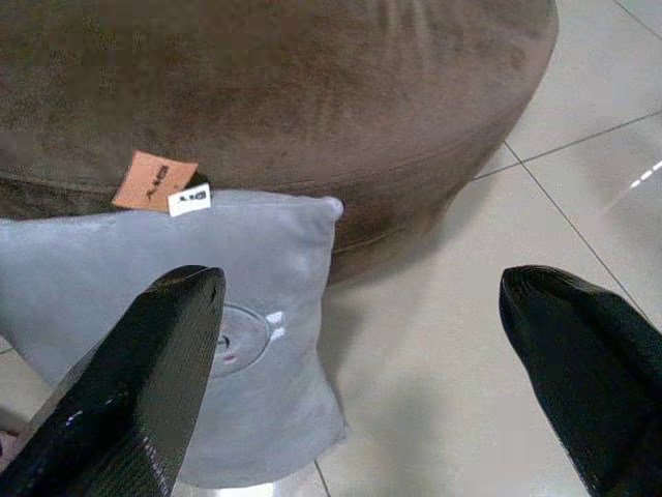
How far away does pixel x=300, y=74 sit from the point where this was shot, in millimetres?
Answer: About 309 mm
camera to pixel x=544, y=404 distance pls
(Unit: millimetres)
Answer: About 87 mm
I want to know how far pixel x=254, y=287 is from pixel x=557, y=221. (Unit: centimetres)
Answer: About 65.2 cm
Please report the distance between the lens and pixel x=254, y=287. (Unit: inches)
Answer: About 10.2 in
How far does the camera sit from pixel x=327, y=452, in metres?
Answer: About 0.532 m
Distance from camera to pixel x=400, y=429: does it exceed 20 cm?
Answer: Yep
